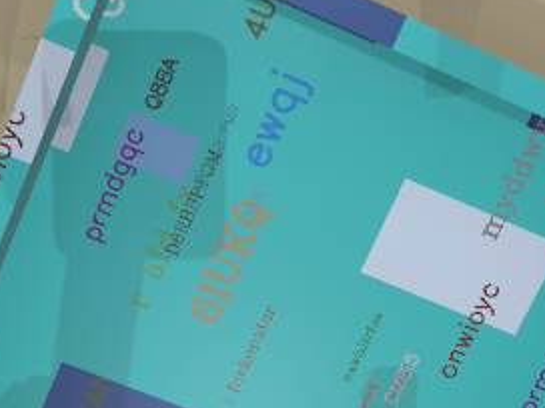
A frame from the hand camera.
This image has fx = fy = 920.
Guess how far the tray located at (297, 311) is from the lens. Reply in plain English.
Seen from the camera, the tray located at (297, 311) lies at a depth of 23 cm.
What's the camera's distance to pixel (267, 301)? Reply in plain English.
Pixel (267, 301) sits 23 cm from the camera.
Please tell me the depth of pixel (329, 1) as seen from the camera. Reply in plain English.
Pixel (329, 1) has a depth from the camera of 19 cm.
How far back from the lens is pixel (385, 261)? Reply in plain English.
In camera coordinates, pixel (385, 261) has a depth of 23 cm.
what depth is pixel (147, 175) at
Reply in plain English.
Pixel (147, 175) appears at a camera distance of 22 cm.
